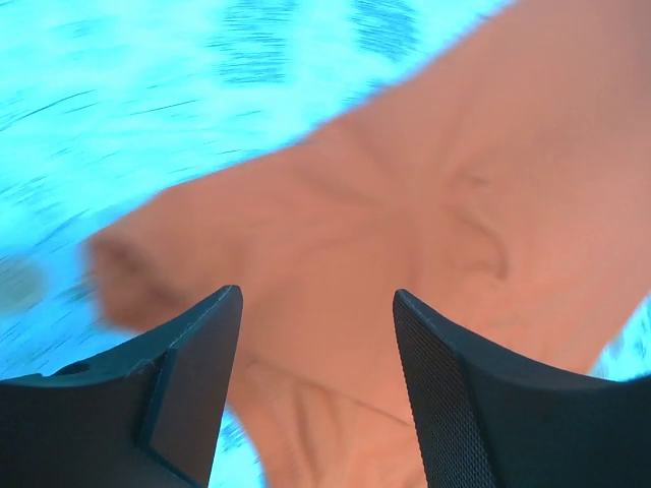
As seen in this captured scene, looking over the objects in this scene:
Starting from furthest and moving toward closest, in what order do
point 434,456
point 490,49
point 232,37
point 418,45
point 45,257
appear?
point 490,49 > point 418,45 > point 232,37 > point 45,257 > point 434,456

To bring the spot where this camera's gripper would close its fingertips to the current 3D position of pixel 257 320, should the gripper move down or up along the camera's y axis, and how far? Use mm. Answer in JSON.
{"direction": "down", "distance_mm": 26}

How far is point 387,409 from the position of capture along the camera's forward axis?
0.286 metres

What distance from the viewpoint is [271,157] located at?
0.227 metres

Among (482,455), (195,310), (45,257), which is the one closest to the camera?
(482,455)

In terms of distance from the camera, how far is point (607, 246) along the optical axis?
1.258 ft

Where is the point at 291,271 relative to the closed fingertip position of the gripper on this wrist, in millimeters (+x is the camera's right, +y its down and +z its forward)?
(-15, -3, 96)

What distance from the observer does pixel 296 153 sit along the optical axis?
234 mm

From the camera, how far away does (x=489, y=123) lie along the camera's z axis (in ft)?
0.998

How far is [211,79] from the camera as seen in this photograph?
0.216m

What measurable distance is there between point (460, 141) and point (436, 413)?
244mm

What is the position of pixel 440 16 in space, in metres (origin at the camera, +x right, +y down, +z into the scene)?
(0.086, -0.162, 0.277)

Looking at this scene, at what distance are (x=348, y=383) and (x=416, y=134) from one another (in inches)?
6.95

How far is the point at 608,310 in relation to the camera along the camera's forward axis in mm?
393

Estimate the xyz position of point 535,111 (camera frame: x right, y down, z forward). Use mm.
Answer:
(179, -112, 325)

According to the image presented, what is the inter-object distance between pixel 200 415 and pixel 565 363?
0.381m

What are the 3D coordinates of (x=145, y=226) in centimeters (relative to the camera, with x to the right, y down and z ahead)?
(-8.7, -1.1, 20.3)

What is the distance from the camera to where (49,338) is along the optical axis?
18.9 cm

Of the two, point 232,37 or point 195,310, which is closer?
point 195,310

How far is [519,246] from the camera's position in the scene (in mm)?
330

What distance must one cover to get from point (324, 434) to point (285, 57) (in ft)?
0.787

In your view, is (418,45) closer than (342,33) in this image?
No

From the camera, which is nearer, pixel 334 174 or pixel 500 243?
pixel 334 174

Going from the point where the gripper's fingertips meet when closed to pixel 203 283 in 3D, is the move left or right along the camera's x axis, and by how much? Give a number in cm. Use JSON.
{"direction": "left", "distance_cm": 6.0}

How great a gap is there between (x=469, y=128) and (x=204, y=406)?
0.271 meters

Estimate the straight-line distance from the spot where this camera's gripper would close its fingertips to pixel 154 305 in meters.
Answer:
0.103

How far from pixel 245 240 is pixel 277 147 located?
58 mm
